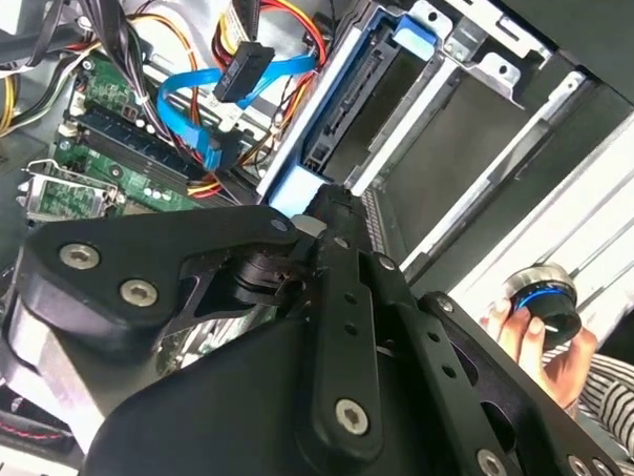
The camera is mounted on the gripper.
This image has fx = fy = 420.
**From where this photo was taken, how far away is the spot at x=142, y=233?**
8.3 cm

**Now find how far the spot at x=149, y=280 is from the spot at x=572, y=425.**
9.3 cm

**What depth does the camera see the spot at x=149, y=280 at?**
7.3 cm

